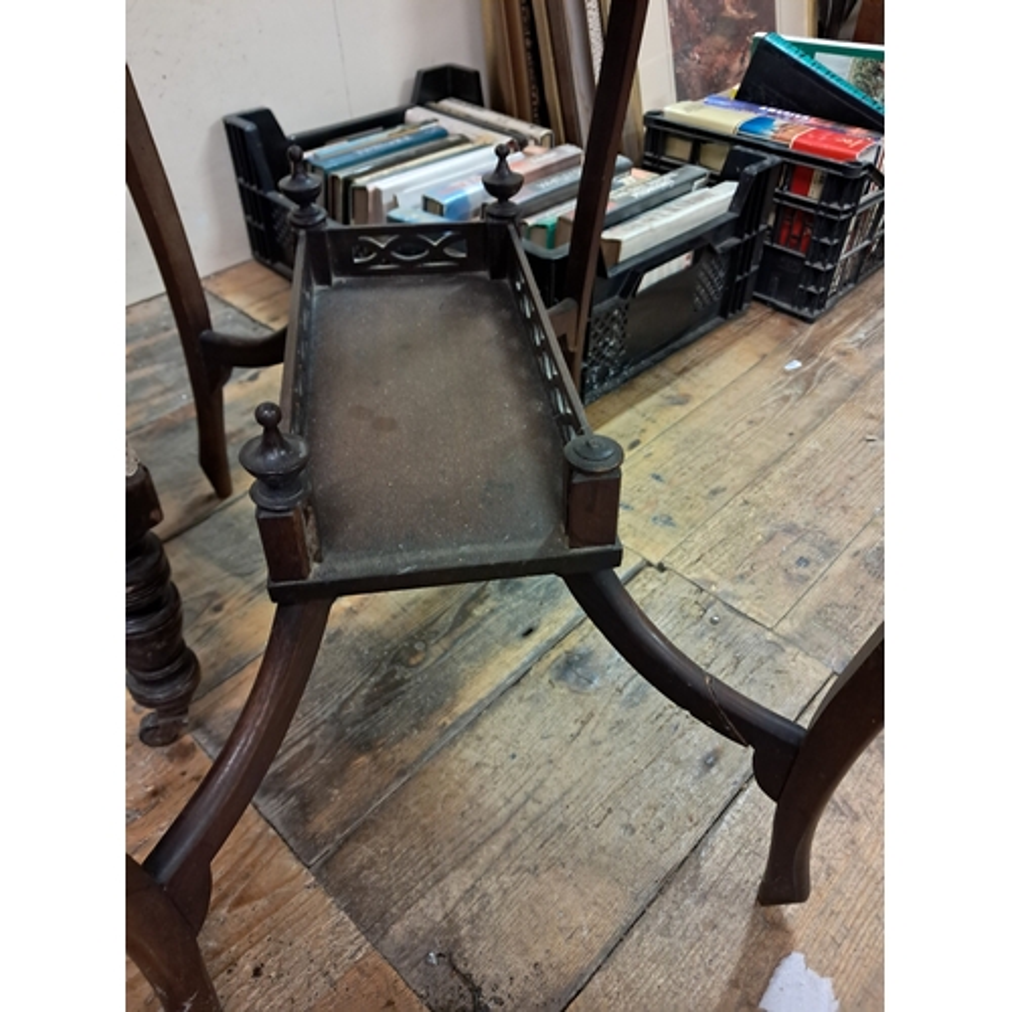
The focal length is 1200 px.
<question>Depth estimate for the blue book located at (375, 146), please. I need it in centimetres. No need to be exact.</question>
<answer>approx. 176 centimetres</answer>
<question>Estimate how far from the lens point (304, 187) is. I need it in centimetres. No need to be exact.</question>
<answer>approx. 126 centimetres</answer>
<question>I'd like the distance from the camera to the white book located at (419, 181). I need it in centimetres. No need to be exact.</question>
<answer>approx. 165 centimetres</answer>
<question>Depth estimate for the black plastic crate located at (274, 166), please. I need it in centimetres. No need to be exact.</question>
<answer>approx. 181 centimetres</answer>
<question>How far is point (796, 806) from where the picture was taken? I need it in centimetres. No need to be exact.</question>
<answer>approx. 105 centimetres</answer>
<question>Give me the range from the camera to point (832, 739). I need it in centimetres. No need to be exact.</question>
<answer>approx. 100 centimetres</answer>
